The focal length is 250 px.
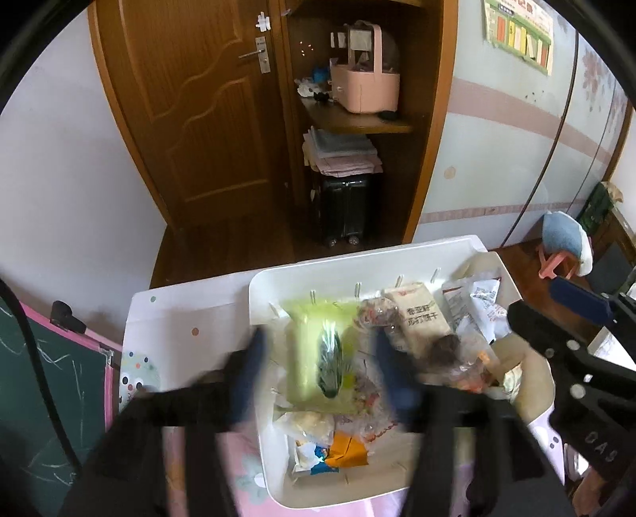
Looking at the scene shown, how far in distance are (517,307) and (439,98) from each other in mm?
639

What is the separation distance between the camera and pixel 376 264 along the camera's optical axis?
0.28 metres

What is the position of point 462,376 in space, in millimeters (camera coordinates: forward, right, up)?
(205, 153, -112)

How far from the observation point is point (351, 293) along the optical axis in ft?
1.06

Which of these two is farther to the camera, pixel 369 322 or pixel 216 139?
pixel 216 139

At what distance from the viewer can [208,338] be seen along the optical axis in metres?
0.31

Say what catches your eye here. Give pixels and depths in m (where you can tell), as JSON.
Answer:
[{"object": "white bin", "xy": [262, 302], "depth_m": 0.269}, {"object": "green pack", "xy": [318, 350]}]

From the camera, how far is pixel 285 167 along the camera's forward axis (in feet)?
4.16

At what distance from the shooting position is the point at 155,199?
3.918 ft

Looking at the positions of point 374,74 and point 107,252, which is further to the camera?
point 107,252

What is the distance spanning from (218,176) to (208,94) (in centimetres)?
48.2

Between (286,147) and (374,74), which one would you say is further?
(286,147)

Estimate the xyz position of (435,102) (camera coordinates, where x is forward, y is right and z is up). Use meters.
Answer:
(0.475, 0.315, 0.442)

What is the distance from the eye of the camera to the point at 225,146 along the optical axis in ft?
3.55

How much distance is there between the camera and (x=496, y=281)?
251mm

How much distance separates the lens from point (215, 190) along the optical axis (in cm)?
128.2

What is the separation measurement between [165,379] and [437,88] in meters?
0.83
